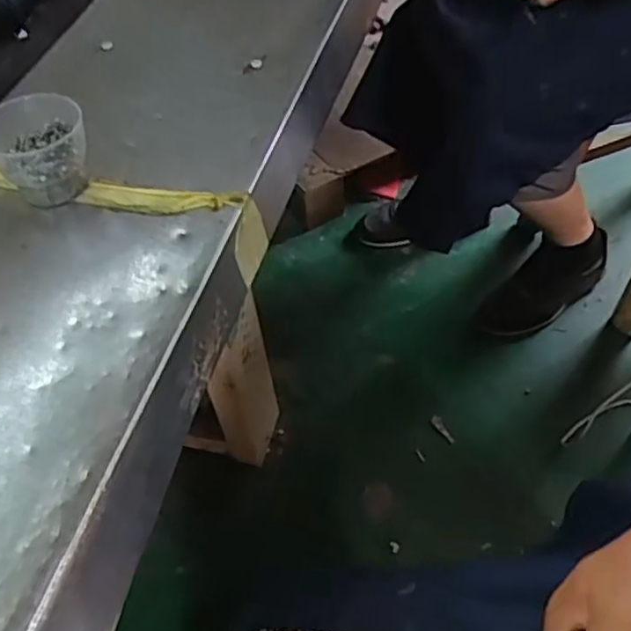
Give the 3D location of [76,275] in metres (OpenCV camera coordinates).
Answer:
(-0.142, -0.024, 0.412)

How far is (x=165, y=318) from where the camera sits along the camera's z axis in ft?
1.269

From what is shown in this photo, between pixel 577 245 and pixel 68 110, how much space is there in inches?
35.86

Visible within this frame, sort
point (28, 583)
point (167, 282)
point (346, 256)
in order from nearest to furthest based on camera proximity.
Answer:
point (28, 583) → point (167, 282) → point (346, 256)

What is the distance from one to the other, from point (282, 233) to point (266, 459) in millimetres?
501

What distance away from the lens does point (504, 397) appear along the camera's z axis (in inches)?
44.05

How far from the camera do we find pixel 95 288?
15.97 inches

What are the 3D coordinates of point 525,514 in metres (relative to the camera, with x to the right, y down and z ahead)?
(0.304, 0.287, 0.985)

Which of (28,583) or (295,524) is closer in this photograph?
(28,583)

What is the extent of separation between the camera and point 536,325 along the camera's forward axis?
1.186 meters

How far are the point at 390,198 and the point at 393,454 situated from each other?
0.580m

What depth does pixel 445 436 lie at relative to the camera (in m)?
1.074

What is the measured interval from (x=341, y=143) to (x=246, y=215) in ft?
3.096

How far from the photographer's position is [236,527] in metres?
1.010

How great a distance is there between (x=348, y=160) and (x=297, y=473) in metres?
0.618

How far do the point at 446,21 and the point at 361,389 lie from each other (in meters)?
0.584

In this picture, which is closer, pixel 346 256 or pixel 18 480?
pixel 18 480

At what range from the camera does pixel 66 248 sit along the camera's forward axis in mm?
430

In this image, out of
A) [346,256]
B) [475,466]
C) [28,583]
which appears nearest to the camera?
[28,583]

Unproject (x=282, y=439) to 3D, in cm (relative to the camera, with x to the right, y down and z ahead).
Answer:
(-5.1, 19.5, 108.4)

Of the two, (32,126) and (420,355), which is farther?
(420,355)

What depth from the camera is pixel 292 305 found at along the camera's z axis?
1.226m

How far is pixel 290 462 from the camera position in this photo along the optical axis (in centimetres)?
106.2
